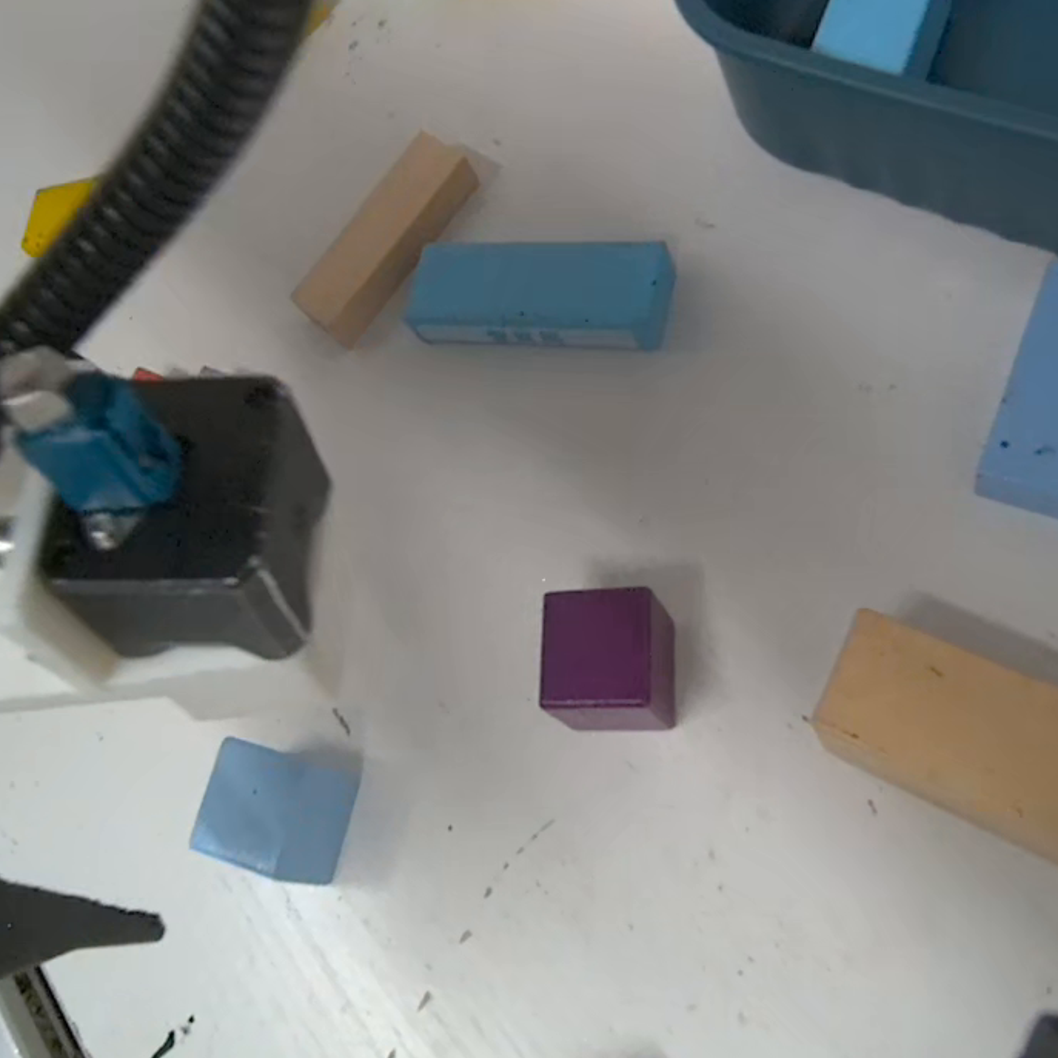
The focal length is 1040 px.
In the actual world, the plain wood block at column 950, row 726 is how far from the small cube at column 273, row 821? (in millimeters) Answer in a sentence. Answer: It's about 172 millimetres.
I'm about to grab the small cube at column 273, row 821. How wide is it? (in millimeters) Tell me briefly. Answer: 40 millimetres wide.
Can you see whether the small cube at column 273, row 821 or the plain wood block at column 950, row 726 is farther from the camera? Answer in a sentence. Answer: The small cube is the more distant one.
